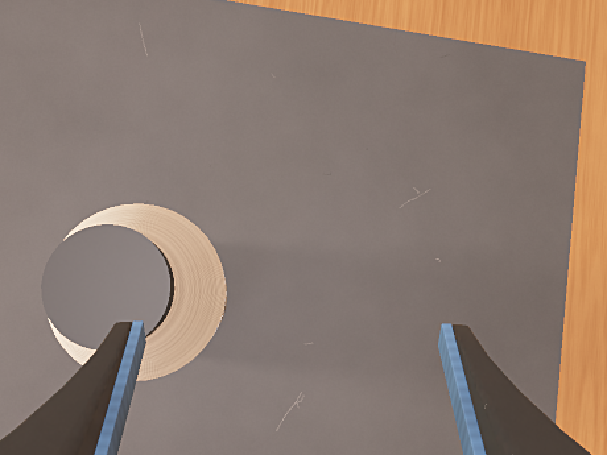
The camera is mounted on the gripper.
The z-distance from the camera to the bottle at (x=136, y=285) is 0.167m.
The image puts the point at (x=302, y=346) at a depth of 0.344m.
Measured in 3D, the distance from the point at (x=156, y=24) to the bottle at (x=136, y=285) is 0.224m.
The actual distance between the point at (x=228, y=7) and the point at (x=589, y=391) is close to 0.270m.
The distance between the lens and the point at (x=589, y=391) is 0.357m.
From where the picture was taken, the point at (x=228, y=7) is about 0.359m away.
